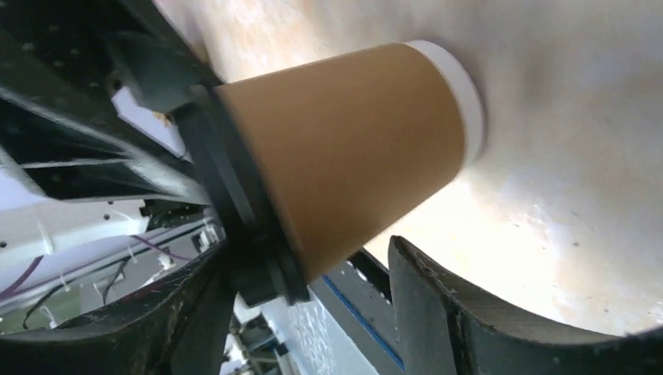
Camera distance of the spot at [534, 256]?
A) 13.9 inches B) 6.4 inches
B
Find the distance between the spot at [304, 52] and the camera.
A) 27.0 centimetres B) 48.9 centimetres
A
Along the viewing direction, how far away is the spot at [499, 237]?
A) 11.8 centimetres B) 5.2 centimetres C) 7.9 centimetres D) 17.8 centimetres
D
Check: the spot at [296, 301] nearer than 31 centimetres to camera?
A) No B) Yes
B
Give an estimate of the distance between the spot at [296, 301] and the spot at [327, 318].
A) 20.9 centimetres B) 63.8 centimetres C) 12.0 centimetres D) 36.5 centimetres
D
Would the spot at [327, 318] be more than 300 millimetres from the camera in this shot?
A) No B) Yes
B
